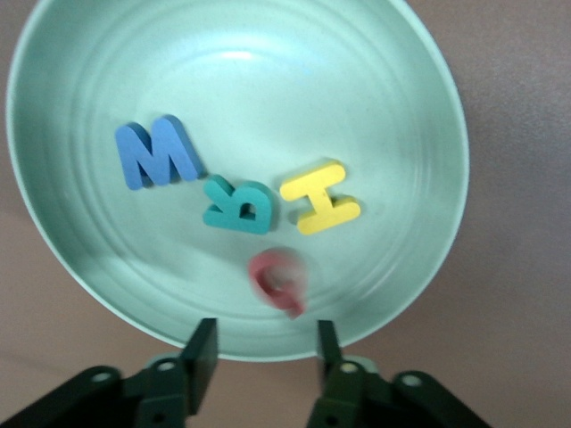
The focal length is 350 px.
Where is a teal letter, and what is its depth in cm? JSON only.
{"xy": [241, 203], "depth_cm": 17.0}
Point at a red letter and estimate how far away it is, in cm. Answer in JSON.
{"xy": [278, 283], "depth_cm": 19.9}
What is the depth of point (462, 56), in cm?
14.4
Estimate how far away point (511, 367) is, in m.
0.220
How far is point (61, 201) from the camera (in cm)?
17.2
